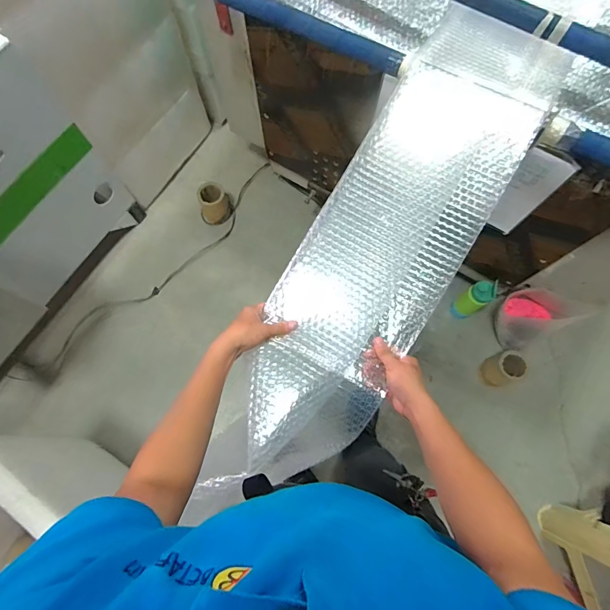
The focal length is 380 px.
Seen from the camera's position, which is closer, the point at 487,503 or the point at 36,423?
the point at 487,503

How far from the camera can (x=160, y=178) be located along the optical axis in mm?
1503

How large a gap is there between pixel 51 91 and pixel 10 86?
99 millimetres

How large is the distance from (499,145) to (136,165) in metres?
1.209

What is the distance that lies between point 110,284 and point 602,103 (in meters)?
1.493

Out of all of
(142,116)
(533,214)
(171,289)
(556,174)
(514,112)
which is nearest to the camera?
(514,112)

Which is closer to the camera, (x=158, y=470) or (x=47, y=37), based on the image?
(x=158, y=470)

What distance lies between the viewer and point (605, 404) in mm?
1277

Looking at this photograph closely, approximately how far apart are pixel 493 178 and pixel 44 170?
3.717ft

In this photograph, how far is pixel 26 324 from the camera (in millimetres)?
1009

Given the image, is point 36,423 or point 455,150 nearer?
point 455,150

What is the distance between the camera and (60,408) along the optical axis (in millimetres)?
1296

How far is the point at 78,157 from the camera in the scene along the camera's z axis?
1131mm

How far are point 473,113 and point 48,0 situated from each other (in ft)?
3.213

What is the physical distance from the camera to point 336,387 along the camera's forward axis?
1.896 feet

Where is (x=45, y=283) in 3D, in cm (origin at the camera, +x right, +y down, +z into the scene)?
(-84.3, -7.0, 124.6)

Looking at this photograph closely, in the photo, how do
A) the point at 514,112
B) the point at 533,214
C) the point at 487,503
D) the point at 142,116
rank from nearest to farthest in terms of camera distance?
the point at 487,503, the point at 514,112, the point at 533,214, the point at 142,116

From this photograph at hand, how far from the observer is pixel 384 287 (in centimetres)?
59.0

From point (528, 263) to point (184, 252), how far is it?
1.166 metres

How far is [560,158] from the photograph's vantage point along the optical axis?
2.446 feet

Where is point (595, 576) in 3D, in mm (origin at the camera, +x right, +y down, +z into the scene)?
(898, 839, 1187)

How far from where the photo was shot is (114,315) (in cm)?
140.9

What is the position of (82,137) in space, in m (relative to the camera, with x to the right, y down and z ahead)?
(-0.644, -0.484, 1.109)
